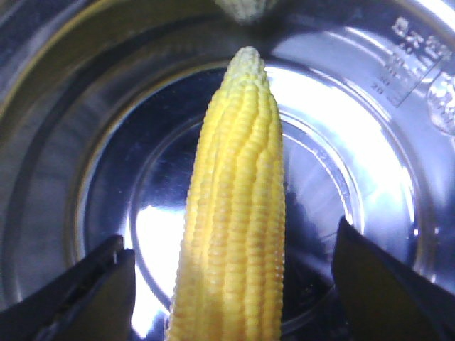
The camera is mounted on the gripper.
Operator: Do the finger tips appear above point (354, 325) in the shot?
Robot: yes
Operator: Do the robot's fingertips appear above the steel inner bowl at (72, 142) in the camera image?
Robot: no
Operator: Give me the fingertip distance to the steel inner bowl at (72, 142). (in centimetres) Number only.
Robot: 11.3
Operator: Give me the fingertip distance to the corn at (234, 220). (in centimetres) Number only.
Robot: 3.7
